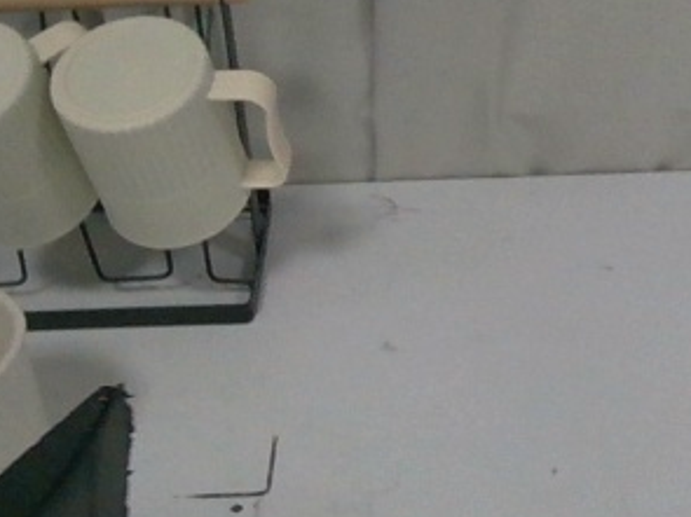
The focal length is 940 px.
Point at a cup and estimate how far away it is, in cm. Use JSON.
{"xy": [141, 99], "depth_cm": 42.6}
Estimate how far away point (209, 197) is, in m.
0.473
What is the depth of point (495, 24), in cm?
57.8
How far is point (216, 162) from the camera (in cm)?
46.4
